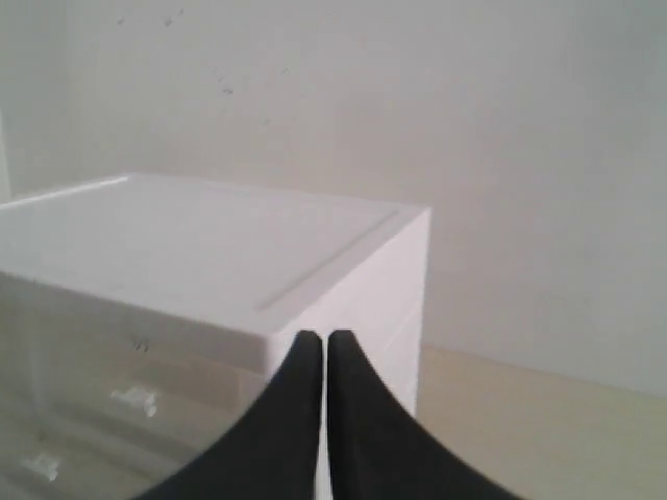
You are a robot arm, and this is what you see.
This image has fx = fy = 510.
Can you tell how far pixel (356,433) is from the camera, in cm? 8 cm.
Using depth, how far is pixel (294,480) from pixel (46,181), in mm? 760 mm.
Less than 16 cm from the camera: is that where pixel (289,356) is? Yes.
